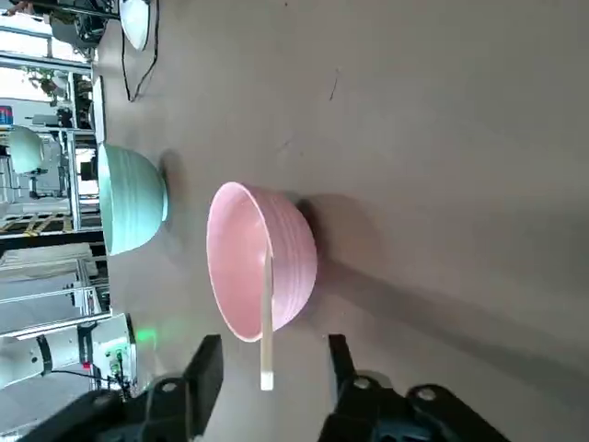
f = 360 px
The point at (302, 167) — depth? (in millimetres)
about 286 mm
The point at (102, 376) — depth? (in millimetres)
about 1104 mm
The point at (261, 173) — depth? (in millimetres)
about 343 mm
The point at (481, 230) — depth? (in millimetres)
about 168 mm
